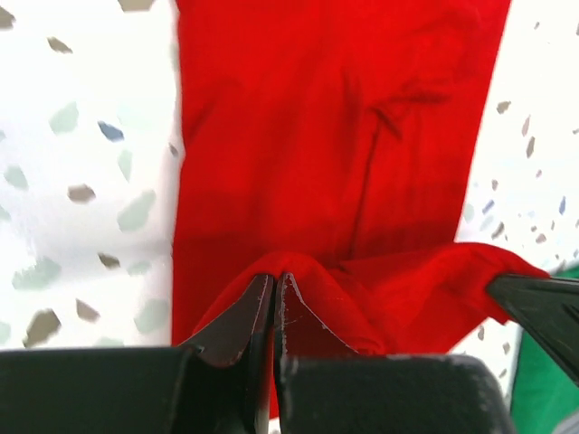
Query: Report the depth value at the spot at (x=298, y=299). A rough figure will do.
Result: approximately 11cm
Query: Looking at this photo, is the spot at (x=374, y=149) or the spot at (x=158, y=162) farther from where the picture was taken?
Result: the spot at (x=374, y=149)
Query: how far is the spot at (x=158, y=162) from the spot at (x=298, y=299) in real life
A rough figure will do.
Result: approximately 11cm
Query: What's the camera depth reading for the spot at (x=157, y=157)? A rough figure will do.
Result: approximately 17cm
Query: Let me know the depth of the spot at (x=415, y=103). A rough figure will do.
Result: approximately 23cm
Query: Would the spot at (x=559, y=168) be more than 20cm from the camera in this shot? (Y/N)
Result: Y
